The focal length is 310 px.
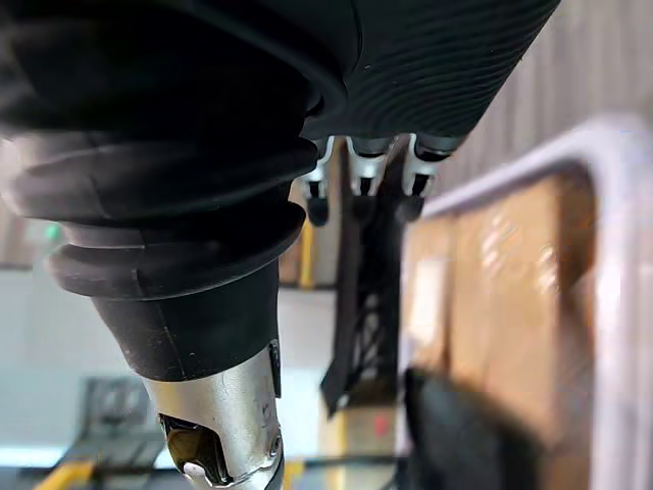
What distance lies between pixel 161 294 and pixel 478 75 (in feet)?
0.29

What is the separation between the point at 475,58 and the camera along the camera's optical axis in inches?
2.74

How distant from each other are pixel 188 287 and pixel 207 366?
1.23 inches

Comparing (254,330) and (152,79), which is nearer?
(152,79)

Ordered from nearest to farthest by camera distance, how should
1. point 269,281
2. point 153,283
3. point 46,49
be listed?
point 46,49 → point 153,283 → point 269,281

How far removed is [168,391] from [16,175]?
61 millimetres

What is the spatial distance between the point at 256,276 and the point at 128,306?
0.094 ft

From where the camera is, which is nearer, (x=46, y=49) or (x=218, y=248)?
(x=46, y=49)

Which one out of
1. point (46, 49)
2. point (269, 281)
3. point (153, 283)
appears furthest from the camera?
point (269, 281)

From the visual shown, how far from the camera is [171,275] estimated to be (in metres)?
0.06

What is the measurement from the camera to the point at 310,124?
0.09 meters

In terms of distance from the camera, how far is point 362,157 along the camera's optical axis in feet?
0.50

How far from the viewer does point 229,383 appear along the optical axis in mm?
89

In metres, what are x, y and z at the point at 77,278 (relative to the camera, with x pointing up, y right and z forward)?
(-0.004, -0.047, 0.060)

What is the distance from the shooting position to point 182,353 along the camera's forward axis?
0.08m

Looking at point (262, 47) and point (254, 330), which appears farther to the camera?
point (254, 330)

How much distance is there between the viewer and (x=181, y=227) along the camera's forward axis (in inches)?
2.35

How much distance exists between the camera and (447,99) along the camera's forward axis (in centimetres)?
8.3

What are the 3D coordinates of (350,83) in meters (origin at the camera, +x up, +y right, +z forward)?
(0.041, 0.007, 0.072)

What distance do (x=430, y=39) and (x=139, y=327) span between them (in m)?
0.09

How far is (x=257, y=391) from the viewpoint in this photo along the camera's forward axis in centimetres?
9.7

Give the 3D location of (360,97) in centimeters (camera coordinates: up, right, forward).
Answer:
(4.0, 1.1, 7.8)

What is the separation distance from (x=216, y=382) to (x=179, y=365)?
12 mm
